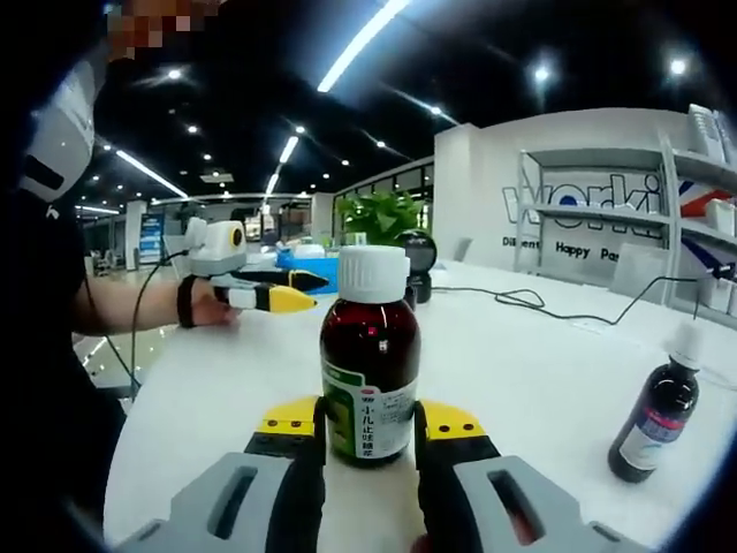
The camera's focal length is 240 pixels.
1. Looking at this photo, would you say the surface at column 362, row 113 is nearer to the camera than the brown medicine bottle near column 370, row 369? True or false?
false
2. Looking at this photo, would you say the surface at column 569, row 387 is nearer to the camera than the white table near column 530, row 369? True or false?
true
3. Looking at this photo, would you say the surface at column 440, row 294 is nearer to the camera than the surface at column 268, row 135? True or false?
true
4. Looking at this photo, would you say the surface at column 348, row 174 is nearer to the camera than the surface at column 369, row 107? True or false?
false
